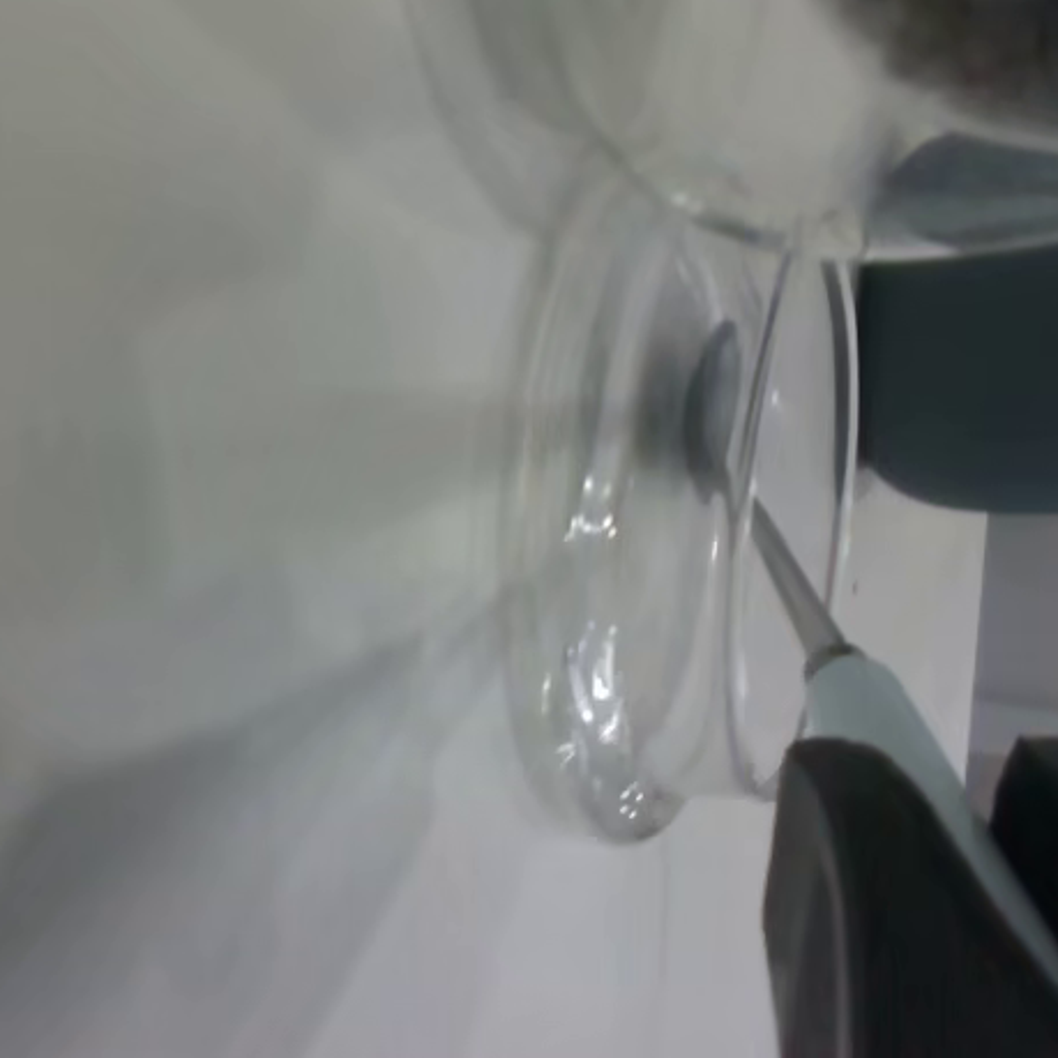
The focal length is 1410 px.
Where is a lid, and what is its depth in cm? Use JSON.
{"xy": [655, 653], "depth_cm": 22.6}
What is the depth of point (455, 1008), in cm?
16.5
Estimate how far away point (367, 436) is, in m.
0.135
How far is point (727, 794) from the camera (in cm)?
27.7
